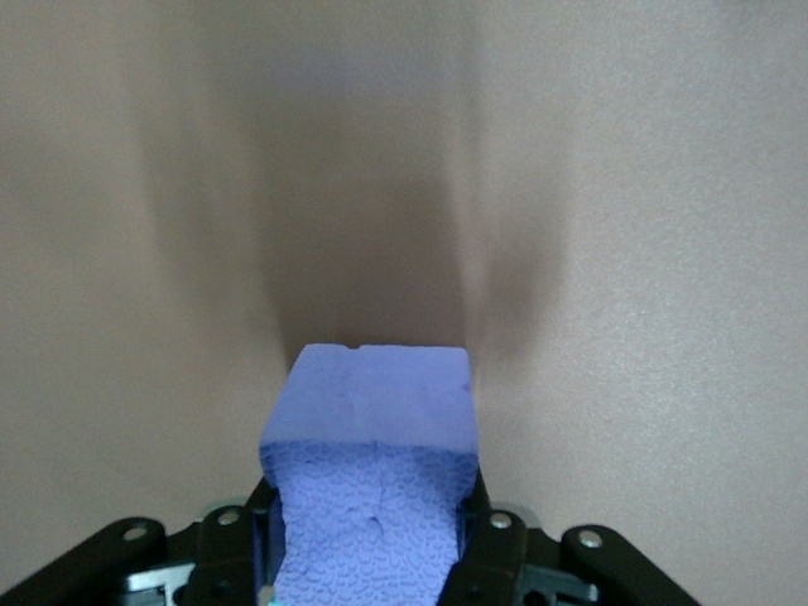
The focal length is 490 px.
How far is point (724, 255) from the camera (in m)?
0.15
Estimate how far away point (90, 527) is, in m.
0.25
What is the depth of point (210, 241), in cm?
18.3
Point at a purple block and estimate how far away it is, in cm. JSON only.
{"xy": [369, 441], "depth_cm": 12.1}
